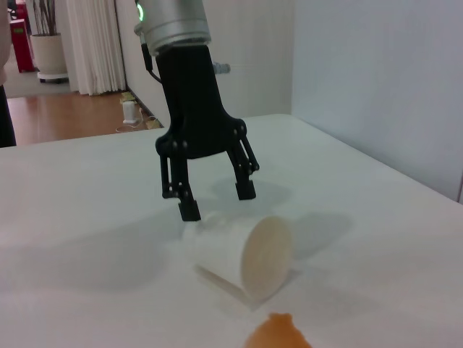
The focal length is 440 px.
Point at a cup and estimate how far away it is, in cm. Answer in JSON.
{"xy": [247, 250], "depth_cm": 34.6}
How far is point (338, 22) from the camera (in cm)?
66.7
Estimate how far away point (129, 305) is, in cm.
36.1
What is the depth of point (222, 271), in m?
0.361
